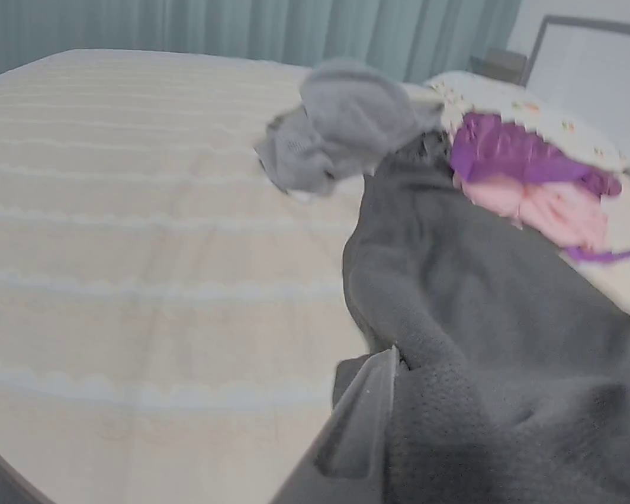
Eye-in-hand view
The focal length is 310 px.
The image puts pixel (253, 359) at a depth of 19.0 centimeters.
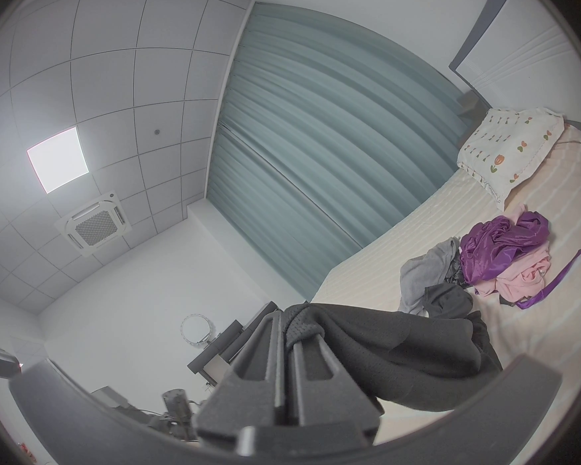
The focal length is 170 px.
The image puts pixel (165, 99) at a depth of 127.1 centimeters.
